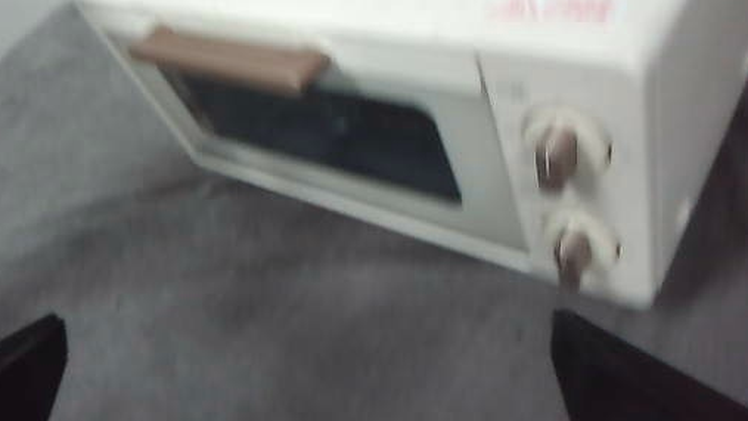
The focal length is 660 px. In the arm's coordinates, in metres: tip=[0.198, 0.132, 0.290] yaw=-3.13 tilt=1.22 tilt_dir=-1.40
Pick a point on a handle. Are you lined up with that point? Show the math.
Handle: at (285, 71)
Where the gripper would land, going straight down: below the image
Offset right in the image ≈ -0.042 m
Offset up in the image ≈ 0.198 m
Image right, in the arm's axes = (cos(yaw), sin(yaw)) = (cos(-3.13), sin(-3.13)) = (-1.000, -0.012)
Image up, in the arm's axes = (-sin(yaw), cos(yaw)) = (0.012, -1.000)
Move = offset right × image right + offset up × image up = -0.042 × (-1.000, -0.012) + 0.198 × (0.012, -1.000) = (0.044, -0.197) m
Goal = tip + move = (0.198, 0.132) + (0.044, -0.197) = (0.242, -0.065) m
Length of the move = √(0.044² + (-0.197)²) = 0.202 m
Lined up (within 0.02 m)? 0.202 ≥ 0.02, so no
